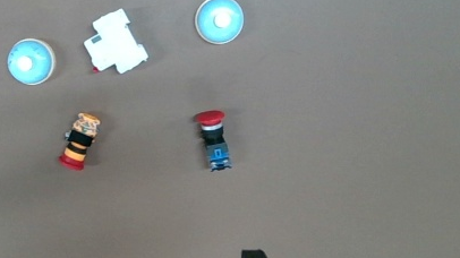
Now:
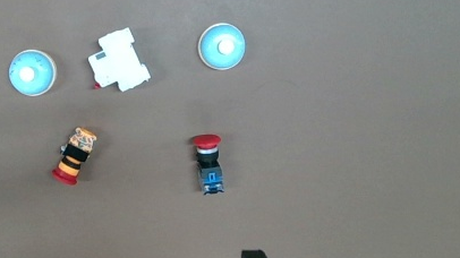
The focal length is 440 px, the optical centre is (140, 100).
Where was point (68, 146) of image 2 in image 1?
[72, 132]
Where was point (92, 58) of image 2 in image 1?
[88, 42]
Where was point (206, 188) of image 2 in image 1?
[213, 165]
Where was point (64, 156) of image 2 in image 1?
[69, 142]
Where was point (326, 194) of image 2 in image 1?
[338, 162]
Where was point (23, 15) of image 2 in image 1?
[17, 5]
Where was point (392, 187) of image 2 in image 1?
[407, 151]
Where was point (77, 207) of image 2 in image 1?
[87, 191]
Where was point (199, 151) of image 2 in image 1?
[204, 128]
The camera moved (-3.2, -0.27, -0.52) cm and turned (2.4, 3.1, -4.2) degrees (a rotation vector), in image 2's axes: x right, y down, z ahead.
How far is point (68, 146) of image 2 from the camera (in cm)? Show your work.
Match in image 1: (72, 132)
Lens distortion: small
Corrected for the turn = (72, 132) rotated by (-2.4, -3.1, 4.2) degrees = (44, 145)
Disparity in x = 44 - 68 = -24 px
Pixels from centre = 44 - 140 = -96 px
Depth = (focal length * move right - pixels from centre * move ahead) / disparity = (440 * (-3.2) - (-96) * (-0.52)) / (-24) = (-1408 - 49.92) / (-24) = -1457.92 / (-24) = 60.7 cm
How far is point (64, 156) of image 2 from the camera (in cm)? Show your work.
Match in image 1: (69, 142)
Lens distortion: small
Corrected for the turn = (69, 142) rotated by (-2.4, -3.1, 4.2) degrees = (40, 155)
Disparity in x = 40 - 64 = -24 px
Pixels from centre = 40 - 140 = -100 px
Depth = (focal length * move right - pixels from centre * move ahead) / disparity = (440 * (-3.2) - (-100) * (-0.52)) / (-24) = (-1408 - 52) / (-24) = -1460 / (-24) = 60.8 cm
